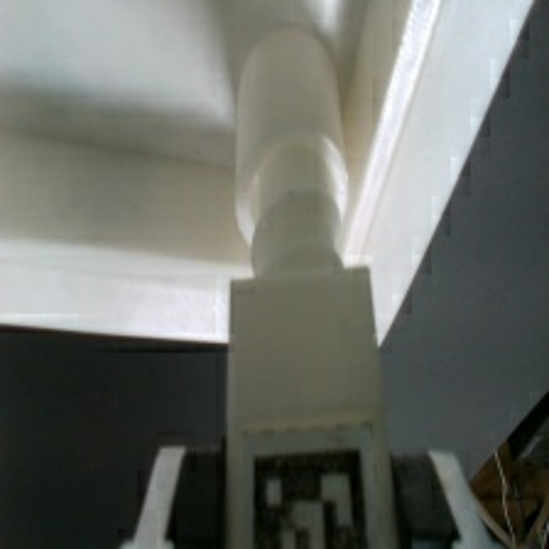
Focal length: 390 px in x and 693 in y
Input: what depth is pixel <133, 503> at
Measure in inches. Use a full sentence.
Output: Relative to the camera, pixel <133, 503> sits at a depth of 12 in.
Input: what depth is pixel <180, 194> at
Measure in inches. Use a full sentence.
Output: Relative to the camera, pixel <180, 194> sits at a depth of 5 in.
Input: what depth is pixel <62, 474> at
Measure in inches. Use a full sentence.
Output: Relative to the camera, pixel <62, 474> sits at a depth of 10 in.
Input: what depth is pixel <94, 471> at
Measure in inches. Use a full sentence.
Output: Relative to the camera, pixel <94, 471> sits at a depth of 10 in.
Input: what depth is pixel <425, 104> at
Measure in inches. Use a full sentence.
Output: Relative to the camera, pixel <425, 104> sits at a depth of 4 in.
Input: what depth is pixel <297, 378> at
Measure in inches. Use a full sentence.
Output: Relative to the camera, pixel <297, 378> sits at a depth of 3 in.
